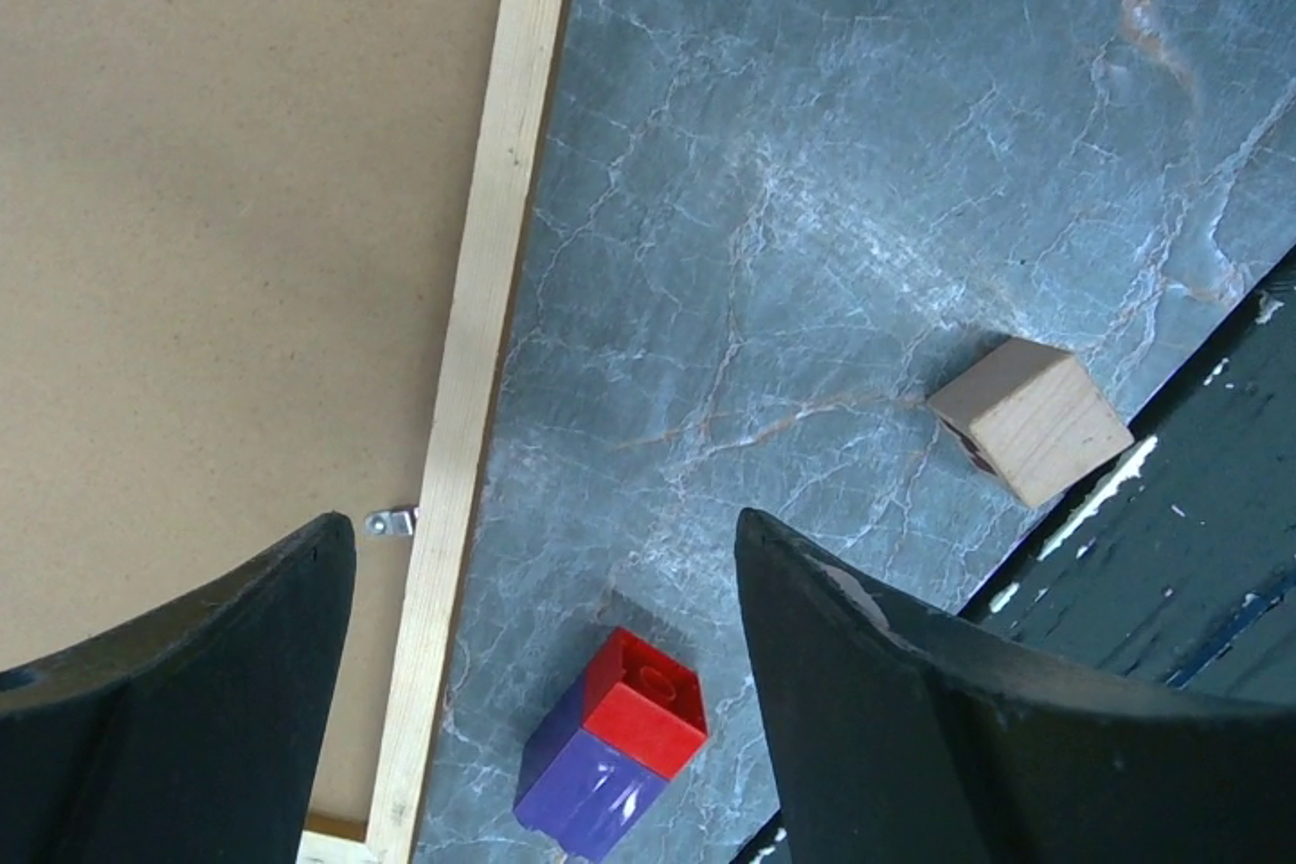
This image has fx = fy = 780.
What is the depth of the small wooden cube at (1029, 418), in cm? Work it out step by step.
Actual size ≈ 3.9 cm
Edges: (985, 357), (1075, 481)
Size in pixels = √((1075 - 985)² + (481 - 357)²) = 153 px
Depth = focal length · actual size / size in pixels = 780 · 3.9 / 153 = 19.9 cm
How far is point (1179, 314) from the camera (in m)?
0.211
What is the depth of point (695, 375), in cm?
22.6
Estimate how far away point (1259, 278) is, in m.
0.208
